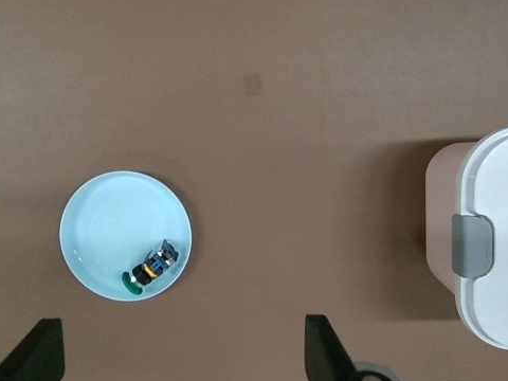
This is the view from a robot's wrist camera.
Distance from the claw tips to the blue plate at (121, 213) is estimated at 43.1 cm.
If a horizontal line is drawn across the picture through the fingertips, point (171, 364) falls below it.
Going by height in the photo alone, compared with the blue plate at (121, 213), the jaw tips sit lower.
